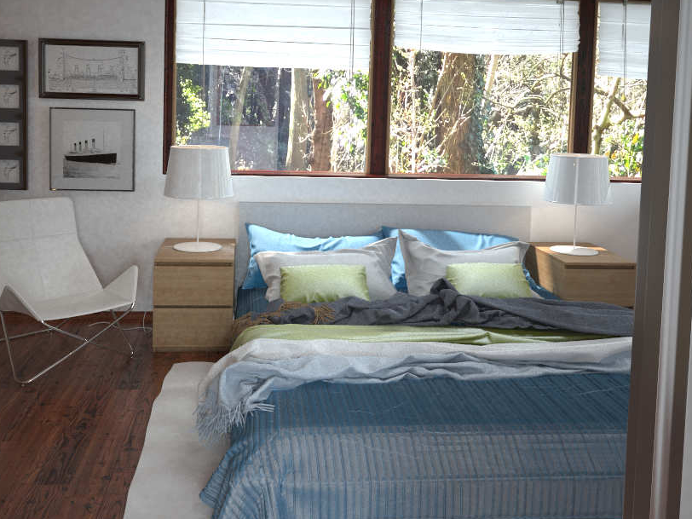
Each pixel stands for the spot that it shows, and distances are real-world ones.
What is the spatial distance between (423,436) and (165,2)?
10.0 feet

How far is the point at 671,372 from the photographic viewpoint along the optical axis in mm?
716

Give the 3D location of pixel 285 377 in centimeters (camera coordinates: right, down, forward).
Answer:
(-23, 44, 289)

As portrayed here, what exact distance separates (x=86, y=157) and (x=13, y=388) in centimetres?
147

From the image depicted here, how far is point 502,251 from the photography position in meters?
4.37

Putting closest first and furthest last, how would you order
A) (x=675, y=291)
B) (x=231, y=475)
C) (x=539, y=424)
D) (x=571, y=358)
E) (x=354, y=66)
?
(x=675, y=291) < (x=231, y=475) < (x=539, y=424) < (x=571, y=358) < (x=354, y=66)

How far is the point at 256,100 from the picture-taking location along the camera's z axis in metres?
4.63

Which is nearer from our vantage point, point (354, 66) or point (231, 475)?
point (231, 475)

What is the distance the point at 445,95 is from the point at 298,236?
4.34 ft

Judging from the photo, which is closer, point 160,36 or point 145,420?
point 145,420

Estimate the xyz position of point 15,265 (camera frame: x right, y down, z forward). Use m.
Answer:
(-1.75, 0.03, 3.93)

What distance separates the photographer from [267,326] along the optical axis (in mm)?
3385

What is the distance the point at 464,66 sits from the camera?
4.76 meters

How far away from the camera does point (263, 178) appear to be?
15.1ft

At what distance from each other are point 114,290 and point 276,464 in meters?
1.94

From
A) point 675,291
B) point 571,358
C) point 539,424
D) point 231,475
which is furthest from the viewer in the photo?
point 571,358

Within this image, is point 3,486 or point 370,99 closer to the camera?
point 3,486

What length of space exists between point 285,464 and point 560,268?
2462mm

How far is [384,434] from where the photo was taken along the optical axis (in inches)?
102

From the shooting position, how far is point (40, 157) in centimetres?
440

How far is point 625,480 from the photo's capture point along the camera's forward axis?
0.81 meters

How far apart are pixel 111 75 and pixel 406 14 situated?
189 cm

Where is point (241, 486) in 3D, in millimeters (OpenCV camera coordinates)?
(-323, 688, 2403)
